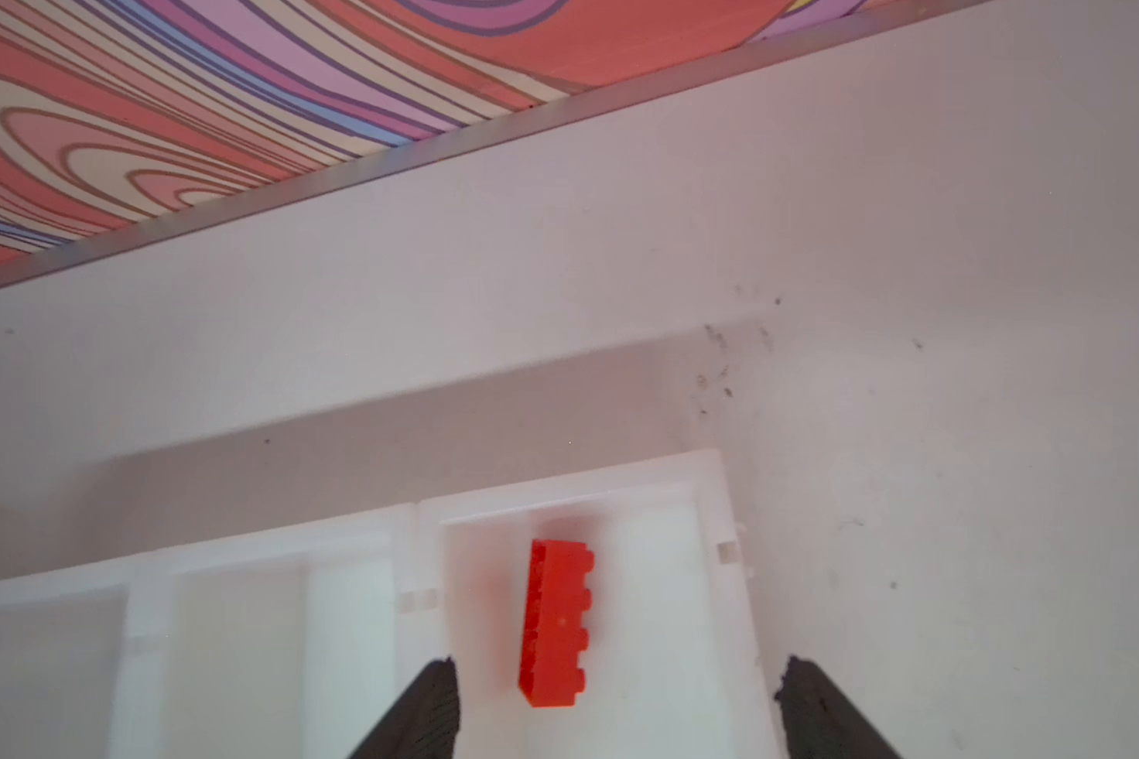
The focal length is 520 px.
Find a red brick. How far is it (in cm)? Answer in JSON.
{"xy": [554, 623], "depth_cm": 22.4}
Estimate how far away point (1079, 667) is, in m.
0.221
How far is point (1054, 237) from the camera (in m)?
0.267
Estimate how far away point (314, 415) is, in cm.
31.8
